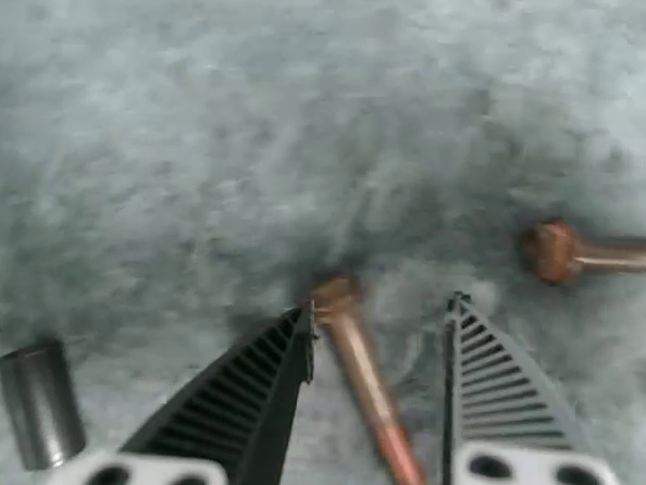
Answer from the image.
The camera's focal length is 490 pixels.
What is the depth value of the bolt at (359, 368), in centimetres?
Roughly 14.7 cm
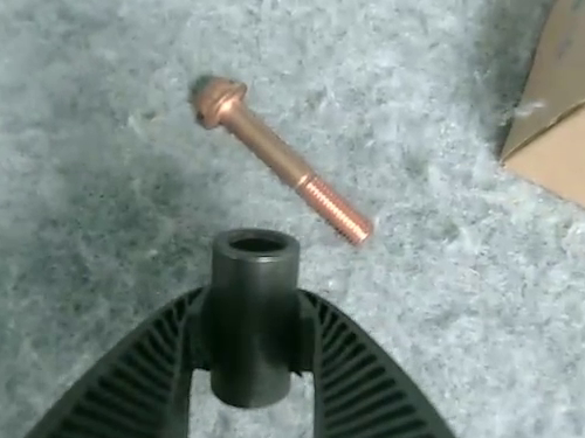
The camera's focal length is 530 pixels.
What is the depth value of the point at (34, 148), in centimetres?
Roughly 16.9 cm
